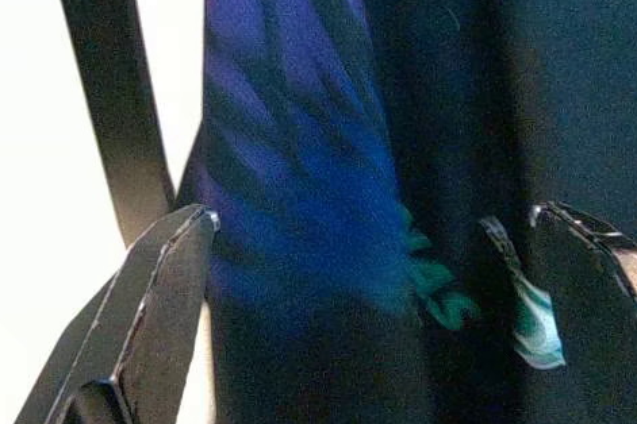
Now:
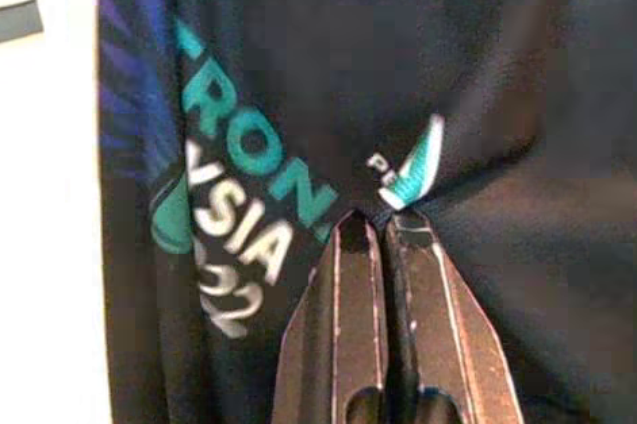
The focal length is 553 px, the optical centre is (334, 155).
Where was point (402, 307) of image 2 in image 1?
on the gripper
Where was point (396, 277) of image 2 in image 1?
on the gripper
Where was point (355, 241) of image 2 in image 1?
on the gripper
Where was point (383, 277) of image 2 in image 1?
on the gripper
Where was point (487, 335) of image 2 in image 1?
on the gripper
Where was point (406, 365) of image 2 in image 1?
on the gripper
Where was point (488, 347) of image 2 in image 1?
on the gripper
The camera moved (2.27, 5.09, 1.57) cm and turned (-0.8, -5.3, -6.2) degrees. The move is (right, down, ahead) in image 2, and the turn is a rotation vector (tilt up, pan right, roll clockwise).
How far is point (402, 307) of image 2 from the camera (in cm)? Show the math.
Same point in image 1: it moves with the camera, so can't triangulate
Depth by eye ≈ 7.2 cm
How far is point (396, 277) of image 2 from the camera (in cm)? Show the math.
Same point in image 1: it moves with the camera, so can't triangulate
Depth by eye ≈ 7.6 cm
